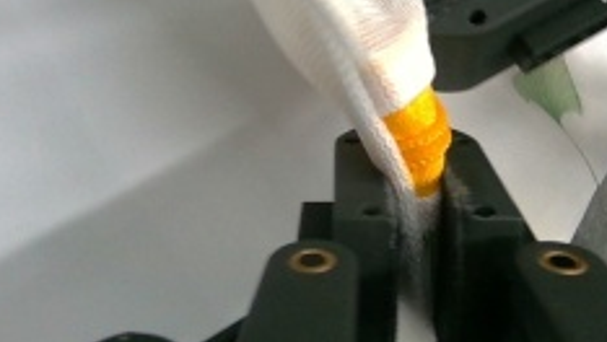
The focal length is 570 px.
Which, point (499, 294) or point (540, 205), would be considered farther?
point (540, 205)

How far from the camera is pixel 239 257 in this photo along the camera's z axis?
0.440 ft

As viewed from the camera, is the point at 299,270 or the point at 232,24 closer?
the point at 299,270

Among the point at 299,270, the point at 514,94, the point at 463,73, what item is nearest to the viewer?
the point at 299,270

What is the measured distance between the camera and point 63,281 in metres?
0.11

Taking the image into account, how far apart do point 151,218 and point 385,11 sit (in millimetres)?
73

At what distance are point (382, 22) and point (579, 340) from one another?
4.7 cm

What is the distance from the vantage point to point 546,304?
0.196ft

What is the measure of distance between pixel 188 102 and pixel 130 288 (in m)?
0.05

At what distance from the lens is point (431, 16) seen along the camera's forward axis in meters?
0.10

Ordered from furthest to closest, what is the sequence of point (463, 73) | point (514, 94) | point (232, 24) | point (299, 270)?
1. point (514, 94)
2. point (232, 24)
3. point (463, 73)
4. point (299, 270)

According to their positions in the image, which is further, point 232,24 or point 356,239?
point 232,24

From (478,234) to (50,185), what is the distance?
0.285ft

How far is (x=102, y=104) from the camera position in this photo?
0.426 ft

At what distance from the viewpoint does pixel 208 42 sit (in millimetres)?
153

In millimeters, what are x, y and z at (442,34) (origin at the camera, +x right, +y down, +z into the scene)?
(25, -24, 97)

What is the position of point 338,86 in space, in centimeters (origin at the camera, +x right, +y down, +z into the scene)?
(0.5, -1.3, 8.3)

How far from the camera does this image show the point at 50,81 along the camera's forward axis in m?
0.13

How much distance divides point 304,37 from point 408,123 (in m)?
0.02

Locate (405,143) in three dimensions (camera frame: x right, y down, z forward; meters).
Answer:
(0.015, -0.004, 0.083)

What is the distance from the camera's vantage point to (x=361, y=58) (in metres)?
0.08

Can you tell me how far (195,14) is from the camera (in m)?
0.15

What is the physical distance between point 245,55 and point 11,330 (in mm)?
87
